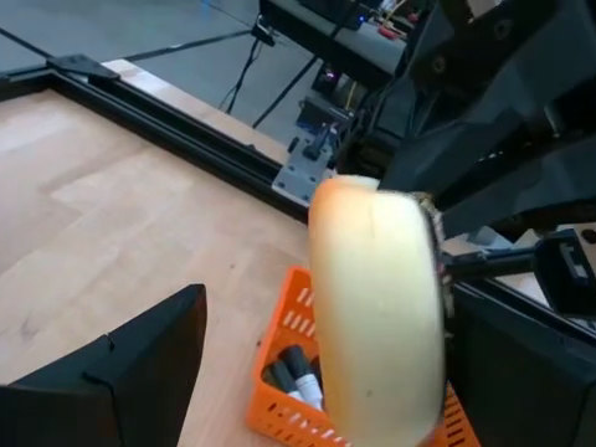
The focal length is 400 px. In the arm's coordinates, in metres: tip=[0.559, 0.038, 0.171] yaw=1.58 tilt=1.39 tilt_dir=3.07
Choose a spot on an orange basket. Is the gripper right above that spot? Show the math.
Orange basket: at (282, 417)
Spot straight below the gripper: (316, 297)
Error right in the picture: about 0.048 m (measured in the arm's xy plane; from this camera angle, the point appears left of the landing spot)
Error up in the picture: about 0.055 m (measured in the arm's xy plane; from this camera angle, the point appears below the landing spot)
Picture right, in the arm's axes = (cos(yaw), sin(yaw)) = (cos(1.58), sin(1.58)) = (-0.009, 1.000)
Picture up, in the arm's axes = (-sin(yaw), cos(yaw)) = (-1.000, -0.009)
Move = error right * picture right + error up * picture up = 0.048 * (-0.009, 1.000) + 0.055 * (-1.000, -0.009) = (-0.055, 0.048) m
Goal = tip + move = (0.559, 0.038) + (-0.055, 0.048) = (0.504, 0.086) m
Distance to move = sqrt((-0.055)^2 + 0.048^2) = 0.073 m
Lined up (within 0.02 m)? 0.073 >= 0.02, so no
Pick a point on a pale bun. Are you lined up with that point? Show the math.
Pale bun: at (379, 309)
Spot straight below the gripper: (316, 297)
Error right in the picture: about 0.006 m
Error up in the picture: about -0.017 m
Picture right, in the arm's axes = (cos(yaw), sin(yaw)) = (cos(1.58), sin(1.58)) = (-0.009, 1.000)
Picture up, in the arm's axes = (-sin(yaw), cos(yaw)) = (-1.000, -0.009)
Move = error right * picture right + error up * picture up = 0.006 * (-0.009, 1.000) + (-0.017) * (-1.000, -0.009) = (0.017, 0.006) m
Goal = tip + move = (0.559, 0.038) + (0.017, 0.006) = (0.576, 0.044) m
Distance to move = sqrt(0.017^2 + 0.006^2) = 0.018 m
Lined up (within 0.02 m)? 0.018 < 0.02, so yes
